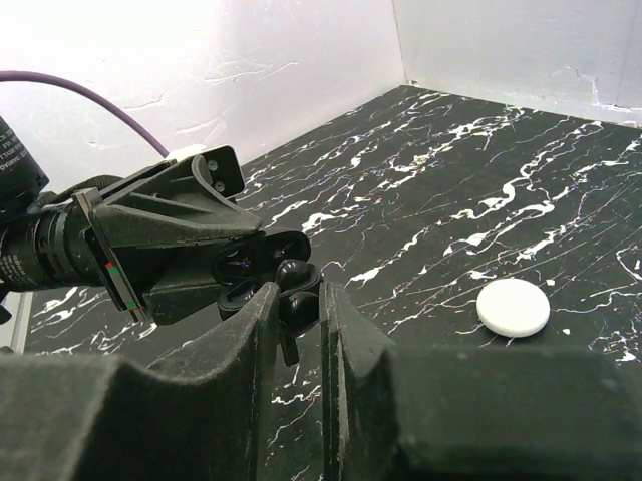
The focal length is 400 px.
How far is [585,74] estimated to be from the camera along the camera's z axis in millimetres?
496

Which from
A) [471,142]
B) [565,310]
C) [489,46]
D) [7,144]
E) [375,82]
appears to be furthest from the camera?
[375,82]

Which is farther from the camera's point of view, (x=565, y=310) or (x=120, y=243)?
(x=565, y=310)

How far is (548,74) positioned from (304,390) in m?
0.527

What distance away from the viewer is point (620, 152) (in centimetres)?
41.6

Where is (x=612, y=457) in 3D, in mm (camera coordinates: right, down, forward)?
(21, 16, 29)

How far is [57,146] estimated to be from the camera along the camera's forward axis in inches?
22.21

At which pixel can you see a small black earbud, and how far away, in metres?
[299,309], 0.152 metres

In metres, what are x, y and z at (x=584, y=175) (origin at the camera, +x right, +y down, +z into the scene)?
(0.272, -0.071, 0.404)

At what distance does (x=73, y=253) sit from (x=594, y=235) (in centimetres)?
40.0

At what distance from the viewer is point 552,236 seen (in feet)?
1.154

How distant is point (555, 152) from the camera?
45.0cm

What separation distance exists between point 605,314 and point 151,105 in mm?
621

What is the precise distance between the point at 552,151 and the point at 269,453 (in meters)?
0.482

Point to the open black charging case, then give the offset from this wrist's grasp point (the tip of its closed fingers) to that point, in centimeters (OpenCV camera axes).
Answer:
(263,259), offset (-1.9, -1.0, 3.6)

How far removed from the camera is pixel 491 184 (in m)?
0.437

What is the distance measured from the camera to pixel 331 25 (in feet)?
2.229

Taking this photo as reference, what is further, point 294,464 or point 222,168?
point 222,168

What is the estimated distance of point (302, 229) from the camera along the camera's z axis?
47.3 centimetres
